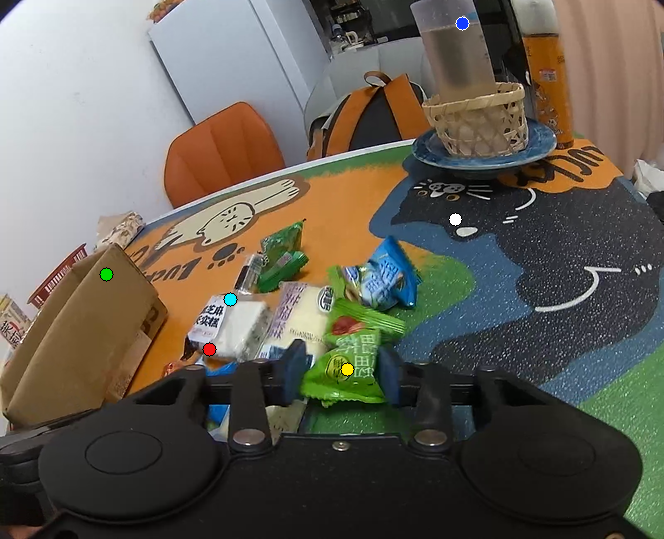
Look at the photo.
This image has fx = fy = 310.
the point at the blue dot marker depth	19.0 centimetres
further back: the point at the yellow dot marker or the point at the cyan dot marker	The point at the cyan dot marker
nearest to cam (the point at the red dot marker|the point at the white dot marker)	The point at the red dot marker
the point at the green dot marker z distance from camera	22.8 centimetres
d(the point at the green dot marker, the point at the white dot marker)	32.0 centimetres
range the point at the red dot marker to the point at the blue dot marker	34.2 centimetres
